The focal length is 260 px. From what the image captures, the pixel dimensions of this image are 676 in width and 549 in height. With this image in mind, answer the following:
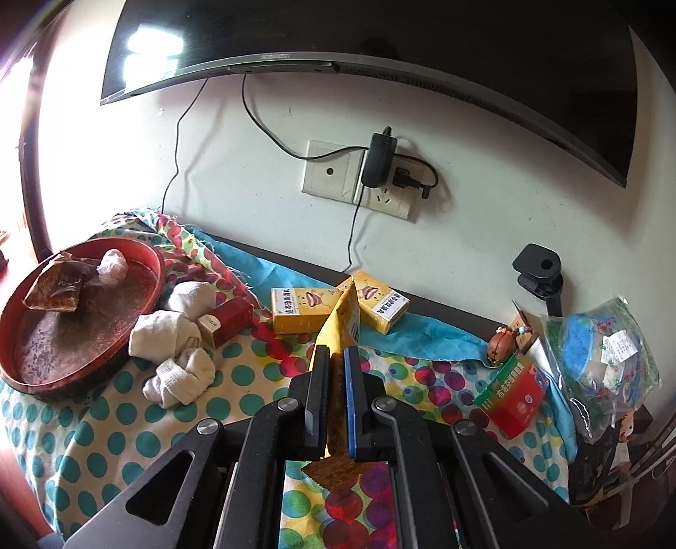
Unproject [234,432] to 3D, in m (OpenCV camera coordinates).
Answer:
(-0.033, 0.047, 0.070)

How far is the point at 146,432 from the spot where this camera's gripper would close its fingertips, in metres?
0.193

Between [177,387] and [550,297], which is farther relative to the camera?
[550,297]

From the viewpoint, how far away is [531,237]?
1.052ft

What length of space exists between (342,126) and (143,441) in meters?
0.441

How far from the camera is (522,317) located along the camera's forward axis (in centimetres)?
35.5

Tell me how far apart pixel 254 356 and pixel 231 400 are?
0.058m

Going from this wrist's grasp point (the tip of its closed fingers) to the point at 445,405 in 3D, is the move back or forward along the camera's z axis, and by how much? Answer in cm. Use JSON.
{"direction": "forward", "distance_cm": 11.7}

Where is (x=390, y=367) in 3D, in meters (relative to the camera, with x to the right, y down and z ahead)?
(0.061, 0.092, 0.285)

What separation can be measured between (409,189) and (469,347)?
0.235m

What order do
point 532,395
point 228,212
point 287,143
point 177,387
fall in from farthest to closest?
1. point 228,212
2. point 287,143
3. point 532,395
4. point 177,387

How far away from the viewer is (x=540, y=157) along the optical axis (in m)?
0.257

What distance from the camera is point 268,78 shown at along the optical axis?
0.303 meters

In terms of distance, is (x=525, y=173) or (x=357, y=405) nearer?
(x=357, y=405)

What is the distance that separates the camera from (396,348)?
12.07 inches

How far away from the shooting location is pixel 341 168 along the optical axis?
35.1 centimetres

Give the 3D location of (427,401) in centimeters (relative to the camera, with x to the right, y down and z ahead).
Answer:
(9.7, 12.3, 24.9)

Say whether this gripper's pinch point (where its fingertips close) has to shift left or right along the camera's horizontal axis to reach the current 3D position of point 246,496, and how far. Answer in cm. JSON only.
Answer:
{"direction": "left", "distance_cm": 2.2}

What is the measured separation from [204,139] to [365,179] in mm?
324

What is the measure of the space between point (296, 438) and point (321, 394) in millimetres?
20

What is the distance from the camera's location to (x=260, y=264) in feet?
1.314

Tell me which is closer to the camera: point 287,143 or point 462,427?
point 462,427

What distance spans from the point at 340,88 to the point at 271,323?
13.35 inches

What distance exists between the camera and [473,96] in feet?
0.665

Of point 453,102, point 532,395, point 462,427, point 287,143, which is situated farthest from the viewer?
point 287,143

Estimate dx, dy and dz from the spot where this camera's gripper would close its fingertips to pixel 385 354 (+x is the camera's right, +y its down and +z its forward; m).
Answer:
(0.056, 0.043, 0.171)

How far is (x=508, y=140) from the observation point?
10.42 inches
